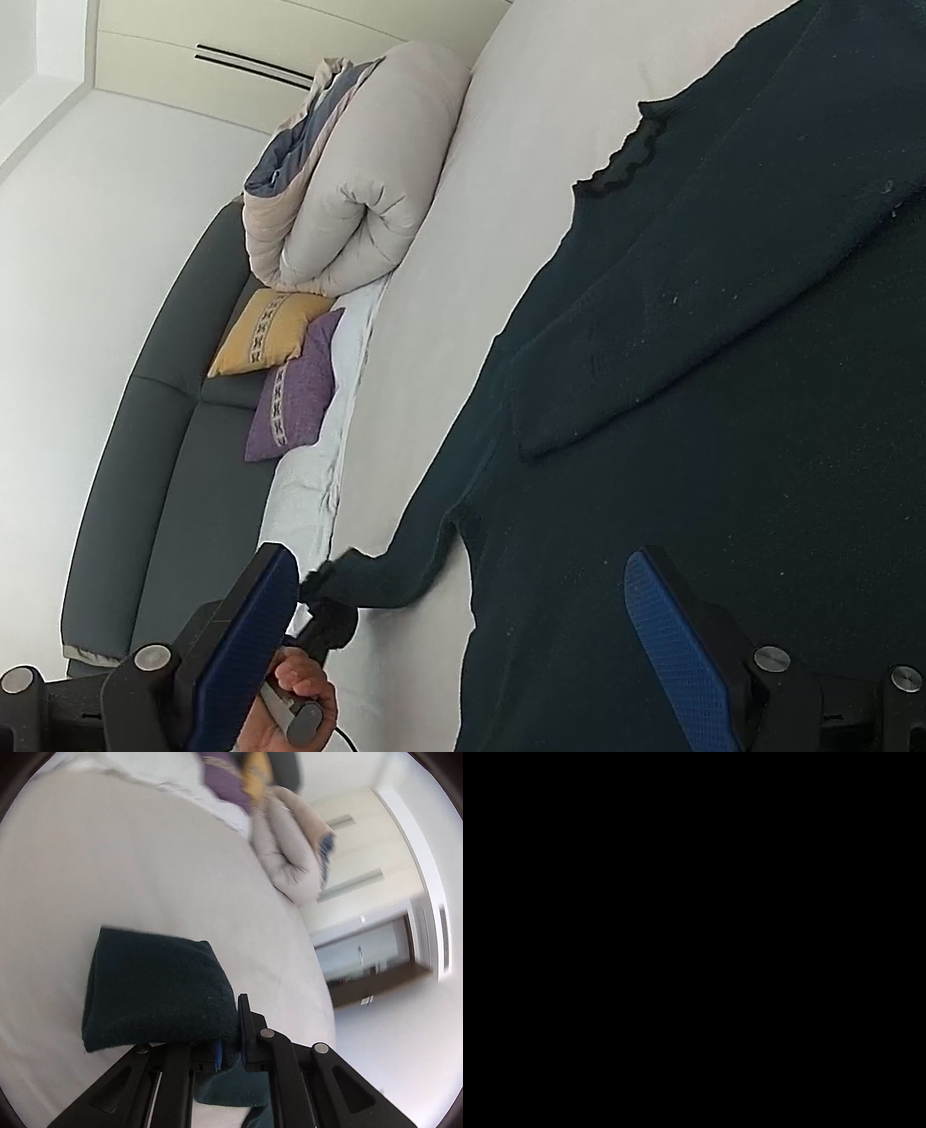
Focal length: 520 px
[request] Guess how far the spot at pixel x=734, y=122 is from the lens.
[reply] 32 centimetres, roughly.
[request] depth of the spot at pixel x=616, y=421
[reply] It's about 38 centimetres away.
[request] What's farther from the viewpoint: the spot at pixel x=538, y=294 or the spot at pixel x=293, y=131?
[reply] Looks like the spot at pixel x=293, y=131.
